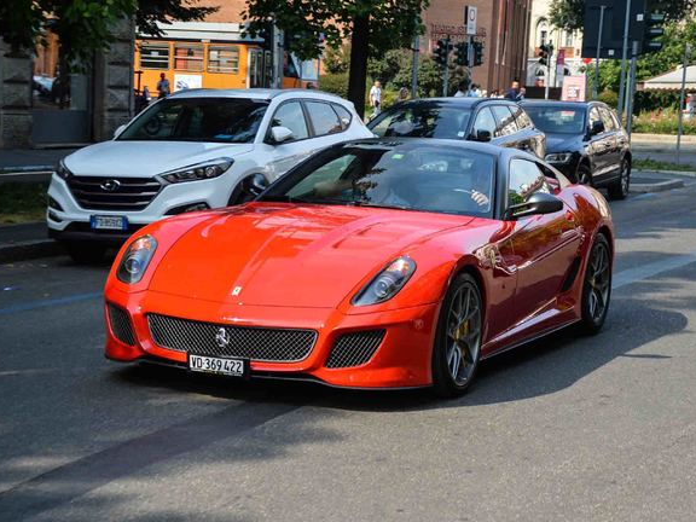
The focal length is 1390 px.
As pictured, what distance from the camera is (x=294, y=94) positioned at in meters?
15.2

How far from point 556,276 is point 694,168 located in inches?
1073

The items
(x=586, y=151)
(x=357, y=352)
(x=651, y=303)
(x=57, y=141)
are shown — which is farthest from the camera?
(x=57, y=141)

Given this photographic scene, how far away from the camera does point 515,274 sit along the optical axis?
7.86m

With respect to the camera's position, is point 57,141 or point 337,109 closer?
point 337,109

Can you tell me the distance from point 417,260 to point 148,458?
73.4 inches

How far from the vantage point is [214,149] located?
13469mm

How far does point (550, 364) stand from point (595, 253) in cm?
137

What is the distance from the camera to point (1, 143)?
27677mm

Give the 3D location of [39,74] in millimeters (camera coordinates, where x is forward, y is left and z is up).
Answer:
(30210, 6713, 4059)

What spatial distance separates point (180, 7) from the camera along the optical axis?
25170mm

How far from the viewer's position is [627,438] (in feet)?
21.1

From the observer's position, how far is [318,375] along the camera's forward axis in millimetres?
6570

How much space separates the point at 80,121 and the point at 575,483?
88.3ft

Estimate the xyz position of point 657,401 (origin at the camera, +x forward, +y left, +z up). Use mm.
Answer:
(7299, -1624, -738)

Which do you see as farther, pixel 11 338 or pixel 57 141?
pixel 57 141

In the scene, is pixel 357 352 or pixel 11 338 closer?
pixel 357 352

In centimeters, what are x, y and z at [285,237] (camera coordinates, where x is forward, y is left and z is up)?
(726, 32, 12)

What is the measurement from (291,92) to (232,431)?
946cm

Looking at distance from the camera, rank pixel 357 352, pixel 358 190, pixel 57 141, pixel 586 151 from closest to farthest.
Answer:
pixel 357 352 < pixel 358 190 < pixel 586 151 < pixel 57 141

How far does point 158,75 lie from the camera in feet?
148

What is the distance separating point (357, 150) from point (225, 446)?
310cm

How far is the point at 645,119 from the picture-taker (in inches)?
2570
